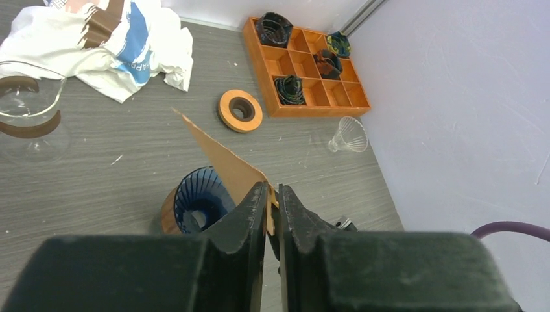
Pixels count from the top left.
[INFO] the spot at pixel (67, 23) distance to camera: 40.6 centimetres
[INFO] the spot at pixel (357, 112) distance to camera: 82.2 centimetres
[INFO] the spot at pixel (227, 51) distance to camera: 67.9 centimetres
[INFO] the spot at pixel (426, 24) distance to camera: 70.5 centimetres
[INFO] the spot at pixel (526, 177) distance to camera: 57.9 centimetres
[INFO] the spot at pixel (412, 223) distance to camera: 78.4 centimetres
